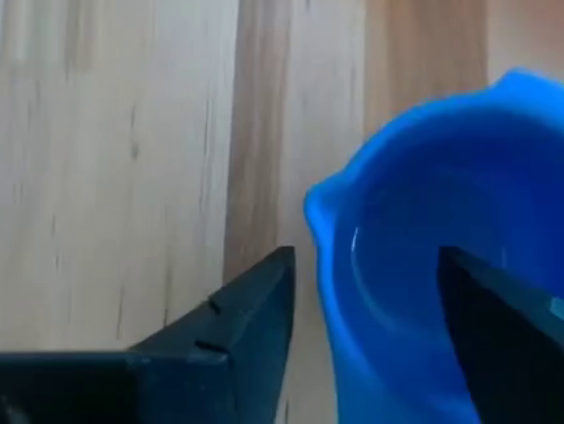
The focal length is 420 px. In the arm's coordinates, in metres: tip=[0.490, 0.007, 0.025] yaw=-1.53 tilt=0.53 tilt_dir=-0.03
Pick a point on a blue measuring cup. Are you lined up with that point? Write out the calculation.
Blue measuring cup: at (495, 202)
Where the gripper would land: (363, 263)
Offset right in the picture ≈ 0.041 m
Offset up in the picture ≈ 0.018 m
Picture right, in the arm's axes = (cos(yaw), sin(yaw)) = (cos(-1.53), sin(-1.53)) = (0.041, -0.999)
Picture up, in the arm's axes = (-sin(yaw), cos(yaw)) = (0.999, 0.041)
Move = offset right × picture right + offset up × picture up = 0.041 × (0.041, -0.999) + 0.018 × (0.999, 0.041) = (0.020, -0.040) m
New position = tip + move = (0.490, 0.007) + (0.020, -0.040) = (0.510, -0.033) m
Length of the move = √(0.020² + (-0.040)²) = 0.045 m
Lined up (within 0.02 m)? 0.045 ≥ 0.02, so no
